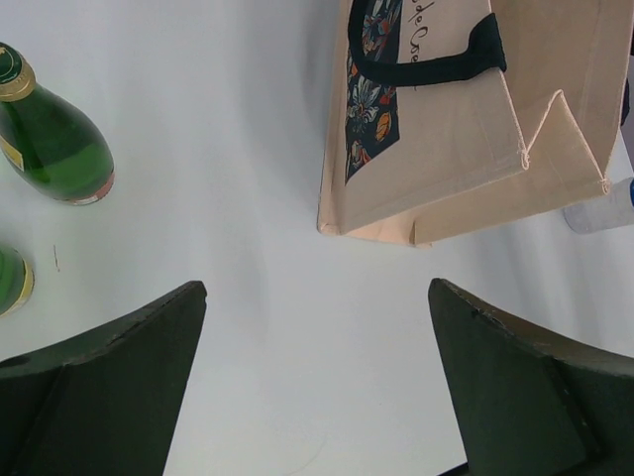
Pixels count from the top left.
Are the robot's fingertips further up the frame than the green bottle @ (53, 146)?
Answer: no
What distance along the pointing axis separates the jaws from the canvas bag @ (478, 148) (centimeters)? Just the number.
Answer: 12.0
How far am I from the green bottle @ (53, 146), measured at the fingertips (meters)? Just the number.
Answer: 0.225
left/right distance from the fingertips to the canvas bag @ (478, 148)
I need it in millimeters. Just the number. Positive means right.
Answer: +104
